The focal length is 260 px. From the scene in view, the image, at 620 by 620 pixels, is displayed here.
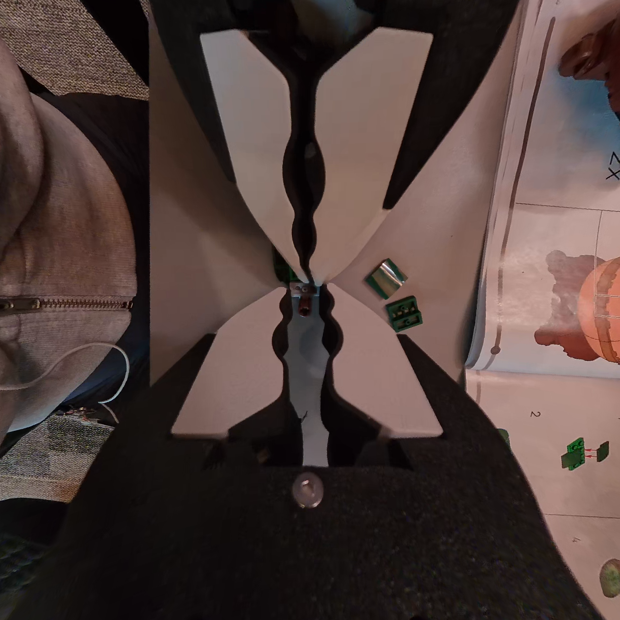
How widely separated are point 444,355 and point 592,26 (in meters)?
0.17

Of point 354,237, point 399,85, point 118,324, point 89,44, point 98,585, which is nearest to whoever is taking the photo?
point 98,585

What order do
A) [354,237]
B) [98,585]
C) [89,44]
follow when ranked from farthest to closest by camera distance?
[89,44], [354,237], [98,585]

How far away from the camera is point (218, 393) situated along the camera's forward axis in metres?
0.07

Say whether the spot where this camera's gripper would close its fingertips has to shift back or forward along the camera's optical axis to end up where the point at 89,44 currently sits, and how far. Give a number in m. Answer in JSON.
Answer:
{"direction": "forward", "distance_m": 0.600}

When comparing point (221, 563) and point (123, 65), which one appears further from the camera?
point (123, 65)

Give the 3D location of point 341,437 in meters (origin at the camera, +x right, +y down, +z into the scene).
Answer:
(0.009, 0.036, 0.074)

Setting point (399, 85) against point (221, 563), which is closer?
point (221, 563)

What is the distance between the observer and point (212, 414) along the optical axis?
6.7 centimetres

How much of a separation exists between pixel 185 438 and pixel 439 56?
0.11 meters

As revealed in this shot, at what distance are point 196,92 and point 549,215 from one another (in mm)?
173

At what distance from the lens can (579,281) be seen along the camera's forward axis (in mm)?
138

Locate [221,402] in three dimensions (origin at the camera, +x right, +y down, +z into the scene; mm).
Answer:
(-24, 25, 70)

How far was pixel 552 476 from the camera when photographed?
6.48 inches

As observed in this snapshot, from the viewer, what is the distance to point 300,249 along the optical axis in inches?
4.39

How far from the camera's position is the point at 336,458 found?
0.17m

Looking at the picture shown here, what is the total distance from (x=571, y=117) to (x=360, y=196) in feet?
0.44

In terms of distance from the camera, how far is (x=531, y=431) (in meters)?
0.16

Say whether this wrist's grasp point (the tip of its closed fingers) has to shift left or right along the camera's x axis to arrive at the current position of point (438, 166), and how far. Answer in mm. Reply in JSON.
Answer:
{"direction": "right", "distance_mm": 68}

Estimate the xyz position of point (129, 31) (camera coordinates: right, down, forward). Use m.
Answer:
(-0.184, -0.284, 0.265)

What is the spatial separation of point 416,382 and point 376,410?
17 millimetres

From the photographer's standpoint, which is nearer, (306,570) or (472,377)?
(306,570)

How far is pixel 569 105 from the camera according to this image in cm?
12.9

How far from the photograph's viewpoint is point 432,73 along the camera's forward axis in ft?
0.20

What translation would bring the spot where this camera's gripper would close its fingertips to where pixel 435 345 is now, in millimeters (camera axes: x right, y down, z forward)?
(75, 31, 9)

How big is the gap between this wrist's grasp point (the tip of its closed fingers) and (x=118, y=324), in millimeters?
166

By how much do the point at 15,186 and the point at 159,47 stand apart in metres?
0.10
